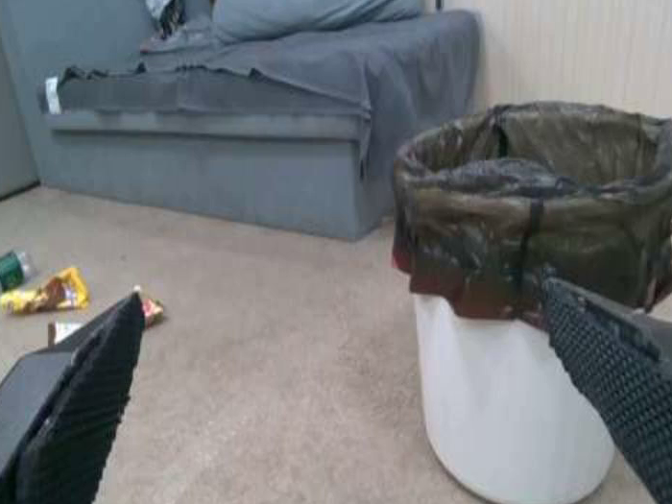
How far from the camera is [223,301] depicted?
85.9cm

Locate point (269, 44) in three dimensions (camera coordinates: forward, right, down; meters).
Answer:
(1.220, -0.173, -0.396)

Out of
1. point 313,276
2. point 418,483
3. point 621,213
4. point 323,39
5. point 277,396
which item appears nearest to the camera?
point 621,213

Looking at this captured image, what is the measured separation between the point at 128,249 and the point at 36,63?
2.729 feet

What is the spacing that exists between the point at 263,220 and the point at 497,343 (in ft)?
2.68

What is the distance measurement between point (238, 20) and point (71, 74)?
0.52 m

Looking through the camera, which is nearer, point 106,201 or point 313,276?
point 313,276

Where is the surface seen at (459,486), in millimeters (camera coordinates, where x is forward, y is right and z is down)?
(489, 126, 181)

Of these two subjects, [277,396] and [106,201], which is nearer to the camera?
[277,396]

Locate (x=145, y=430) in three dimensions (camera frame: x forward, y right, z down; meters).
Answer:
(0.595, -0.249, 0.176)

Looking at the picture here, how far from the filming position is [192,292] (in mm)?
897

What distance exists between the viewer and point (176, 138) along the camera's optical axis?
1.22 m

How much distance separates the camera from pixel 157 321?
2.689 feet

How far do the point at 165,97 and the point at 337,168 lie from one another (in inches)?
18.91

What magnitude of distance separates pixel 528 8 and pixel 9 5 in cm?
163.1

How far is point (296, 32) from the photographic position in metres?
1.44

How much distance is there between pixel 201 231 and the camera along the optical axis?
1156 millimetres

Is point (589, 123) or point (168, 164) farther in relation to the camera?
point (168, 164)

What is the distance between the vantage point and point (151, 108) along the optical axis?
119.8cm

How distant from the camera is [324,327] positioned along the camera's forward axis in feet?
2.49

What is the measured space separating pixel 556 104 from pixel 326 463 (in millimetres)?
386

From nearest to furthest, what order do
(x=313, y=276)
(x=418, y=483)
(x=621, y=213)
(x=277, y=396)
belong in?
1. (x=621, y=213)
2. (x=418, y=483)
3. (x=277, y=396)
4. (x=313, y=276)

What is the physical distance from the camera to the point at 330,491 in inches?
19.53
